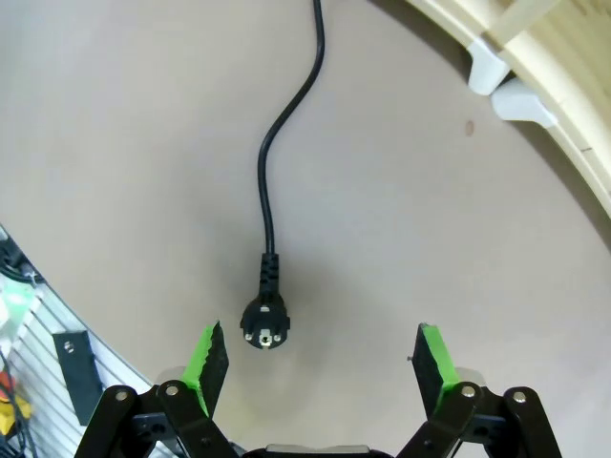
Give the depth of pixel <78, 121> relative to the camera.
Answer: 25.6 centimetres.
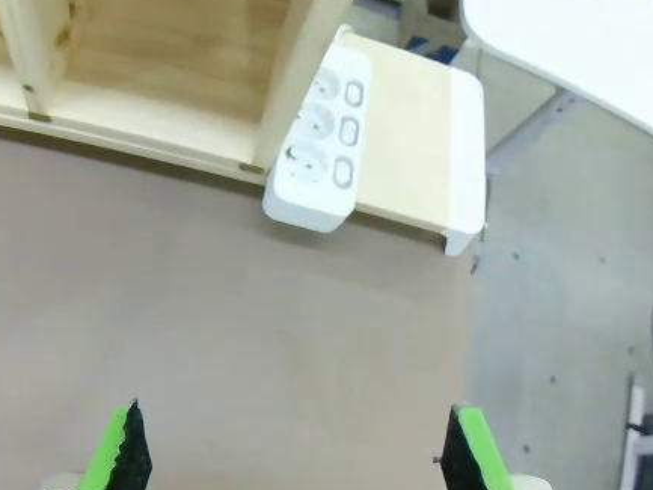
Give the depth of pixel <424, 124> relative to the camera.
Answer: 54.1 centimetres.
